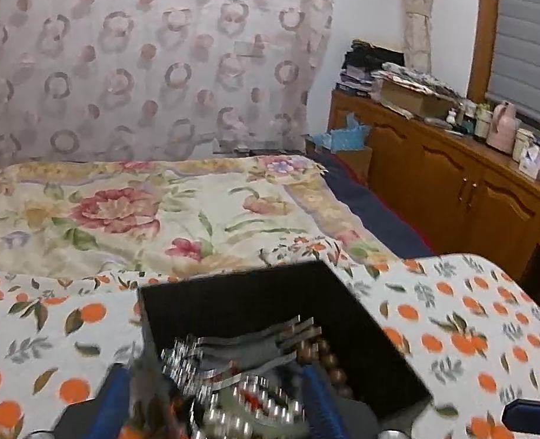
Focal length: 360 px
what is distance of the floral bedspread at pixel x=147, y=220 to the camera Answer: Roughly 0.94 m.
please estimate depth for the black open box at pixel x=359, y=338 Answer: Roughly 0.22 m.
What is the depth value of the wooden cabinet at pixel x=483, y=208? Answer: Roughly 1.33 m.
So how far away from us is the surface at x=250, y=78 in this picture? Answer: Roughly 1.99 m.
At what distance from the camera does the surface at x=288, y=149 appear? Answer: Roughly 2.24 m.
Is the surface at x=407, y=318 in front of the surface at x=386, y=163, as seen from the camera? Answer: Yes.
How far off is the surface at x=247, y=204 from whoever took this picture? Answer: Roughly 1.11 m.
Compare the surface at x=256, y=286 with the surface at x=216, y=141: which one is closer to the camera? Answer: The surface at x=256, y=286.
